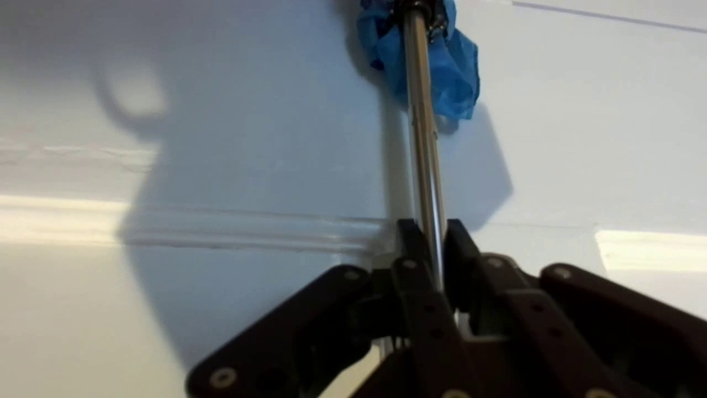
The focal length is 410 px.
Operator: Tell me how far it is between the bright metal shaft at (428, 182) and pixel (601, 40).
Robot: ~21.6 cm
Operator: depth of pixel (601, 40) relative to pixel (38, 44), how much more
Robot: ~8.1 cm
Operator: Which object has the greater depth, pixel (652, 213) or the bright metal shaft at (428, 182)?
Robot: pixel (652, 213)
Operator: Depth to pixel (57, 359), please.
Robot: ~15.0 cm
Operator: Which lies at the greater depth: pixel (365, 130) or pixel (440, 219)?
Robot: pixel (365, 130)
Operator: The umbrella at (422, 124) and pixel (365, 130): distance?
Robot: ~4.2 cm
